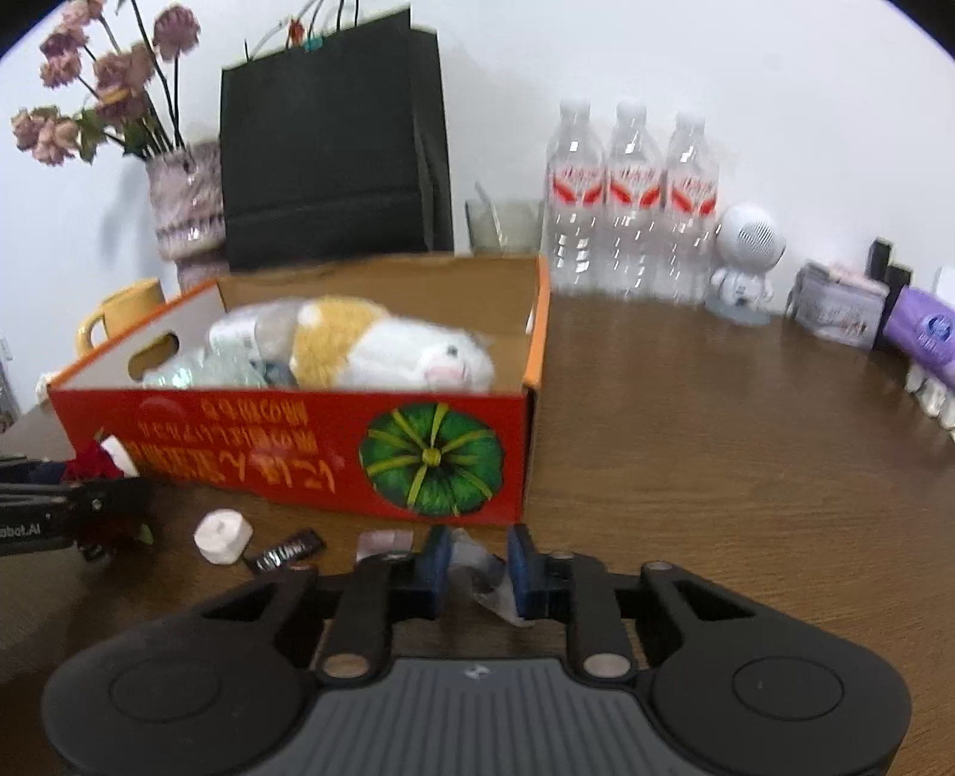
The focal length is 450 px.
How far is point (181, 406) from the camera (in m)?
0.18
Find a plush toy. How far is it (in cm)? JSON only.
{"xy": [350, 343], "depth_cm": 23.2}
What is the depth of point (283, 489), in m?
0.20
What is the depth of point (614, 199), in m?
0.40
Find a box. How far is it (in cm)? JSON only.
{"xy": [273, 443], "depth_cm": 18.2}
